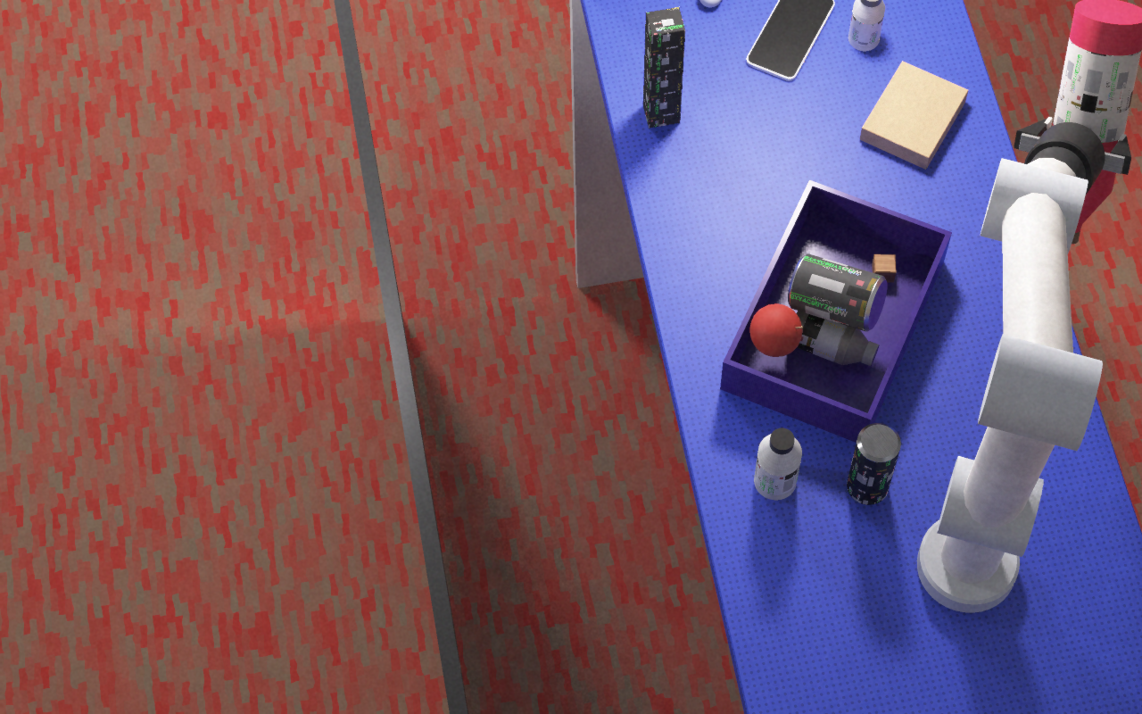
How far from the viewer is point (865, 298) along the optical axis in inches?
105.86

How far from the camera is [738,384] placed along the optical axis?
9.005 ft

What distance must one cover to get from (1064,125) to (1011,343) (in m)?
0.555

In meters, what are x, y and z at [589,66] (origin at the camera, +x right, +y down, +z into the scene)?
(0.028, -0.446, 3.284)

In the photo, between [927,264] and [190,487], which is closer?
[927,264]

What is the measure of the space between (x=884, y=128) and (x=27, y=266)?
1.737 m

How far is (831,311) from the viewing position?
2713 mm

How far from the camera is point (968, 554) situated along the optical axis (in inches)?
100.05

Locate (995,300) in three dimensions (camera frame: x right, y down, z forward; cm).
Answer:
(56.3, -7.5, 283.6)

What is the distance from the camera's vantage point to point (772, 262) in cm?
278.0

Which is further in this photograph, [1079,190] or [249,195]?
[249,195]

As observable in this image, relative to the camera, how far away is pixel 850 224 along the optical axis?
9.429ft

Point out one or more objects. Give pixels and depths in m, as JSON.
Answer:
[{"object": "block", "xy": [885, 266], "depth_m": 2.827}, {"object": "box", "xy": [663, 67], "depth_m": 2.851}]

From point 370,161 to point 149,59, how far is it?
1.530 meters

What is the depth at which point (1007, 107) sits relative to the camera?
4.050 m

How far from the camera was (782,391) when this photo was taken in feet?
8.887

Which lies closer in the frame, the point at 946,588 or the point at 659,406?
the point at 946,588

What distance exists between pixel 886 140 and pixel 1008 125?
1181 mm
